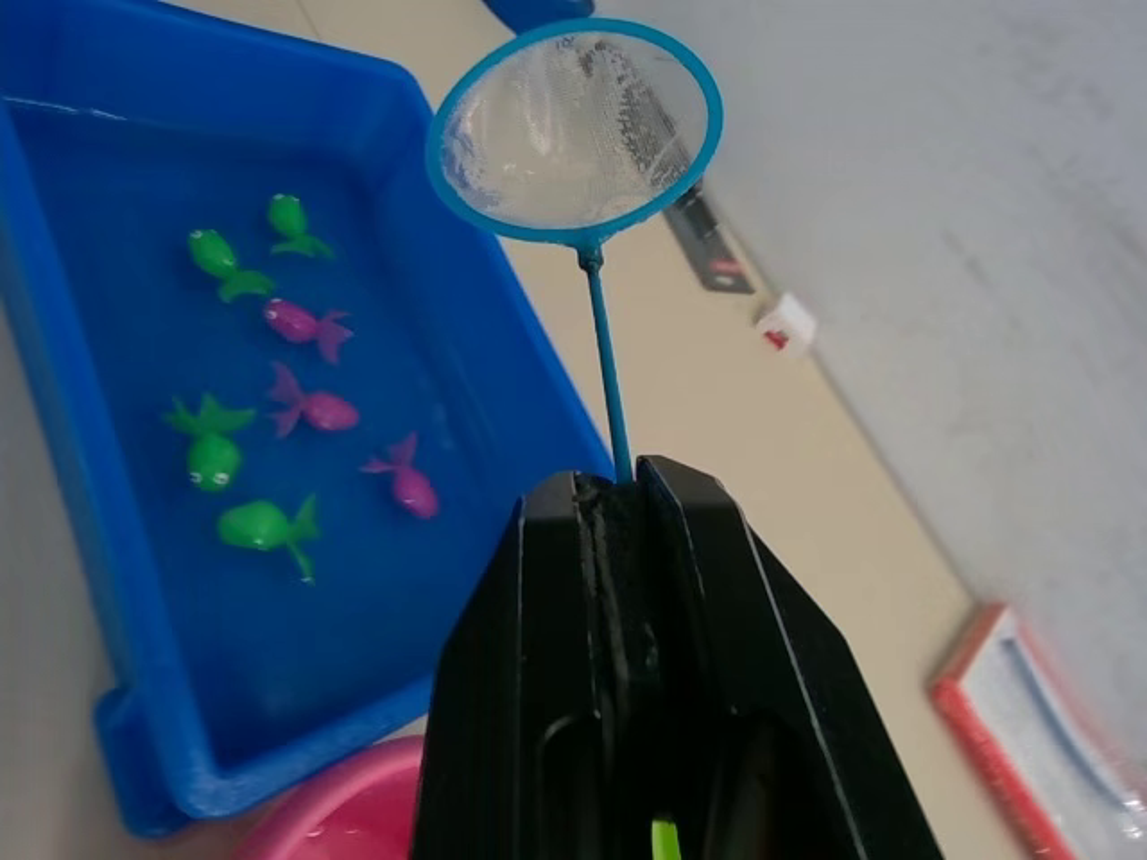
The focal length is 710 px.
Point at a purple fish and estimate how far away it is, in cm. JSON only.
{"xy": [293, 321], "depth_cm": 30.3}
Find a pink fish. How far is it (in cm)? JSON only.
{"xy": [413, 491], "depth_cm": 30.2}
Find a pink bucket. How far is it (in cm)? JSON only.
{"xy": [332, 810], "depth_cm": 19.6}
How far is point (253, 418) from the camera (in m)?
0.28
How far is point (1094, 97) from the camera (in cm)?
53.7
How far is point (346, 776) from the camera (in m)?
0.20
